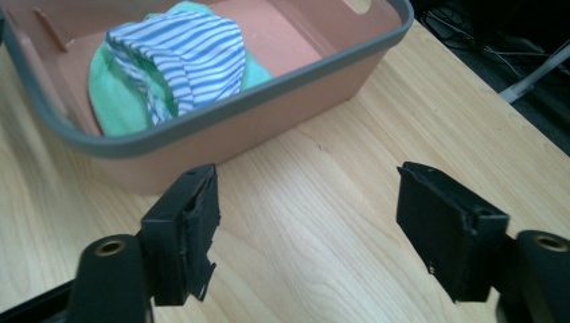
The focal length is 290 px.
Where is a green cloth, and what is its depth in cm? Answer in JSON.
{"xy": [116, 96], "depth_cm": 24.1}
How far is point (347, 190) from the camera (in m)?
0.251
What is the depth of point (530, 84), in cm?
134.9
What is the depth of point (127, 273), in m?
0.055
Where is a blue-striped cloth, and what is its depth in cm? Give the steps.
Position in the image: (191, 42)
Opposite edges: (131, 77), (241, 34)
Apparent span = sqrt((241 - 131)^2 + (77 - 34)^2) = 118 px
Physical span ≈ 9.8 cm
Distance from the camera = focal length * physical span / apparent span = 290 * 9.8 / 118 = 24.1 cm
